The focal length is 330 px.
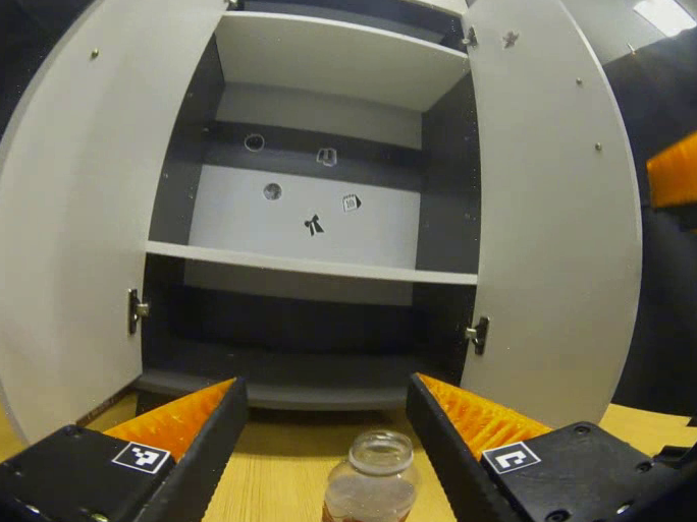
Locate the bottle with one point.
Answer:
(367, 499)

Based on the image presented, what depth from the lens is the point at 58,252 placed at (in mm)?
159

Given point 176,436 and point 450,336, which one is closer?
point 176,436

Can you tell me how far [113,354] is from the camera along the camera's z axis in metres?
0.258

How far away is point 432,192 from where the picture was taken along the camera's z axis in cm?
65.0

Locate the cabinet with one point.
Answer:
[311,273]

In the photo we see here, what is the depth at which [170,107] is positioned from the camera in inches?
12.36

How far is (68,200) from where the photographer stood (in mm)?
163

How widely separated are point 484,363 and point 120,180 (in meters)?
0.502

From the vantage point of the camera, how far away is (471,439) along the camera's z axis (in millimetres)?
88

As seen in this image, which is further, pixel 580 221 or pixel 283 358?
pixel 283 358

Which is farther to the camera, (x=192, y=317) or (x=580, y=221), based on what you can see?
(x=192, y=317)

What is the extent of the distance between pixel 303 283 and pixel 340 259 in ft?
0.330

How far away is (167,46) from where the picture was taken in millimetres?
240

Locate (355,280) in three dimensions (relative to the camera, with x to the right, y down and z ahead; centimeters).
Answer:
(1.4, 4.5, 65.9)

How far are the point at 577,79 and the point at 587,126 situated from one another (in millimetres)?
70

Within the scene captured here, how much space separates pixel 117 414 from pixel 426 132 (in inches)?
35.58

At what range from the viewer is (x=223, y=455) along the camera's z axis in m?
0.100

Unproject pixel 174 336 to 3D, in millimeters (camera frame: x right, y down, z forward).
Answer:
(-322, 167, 536)
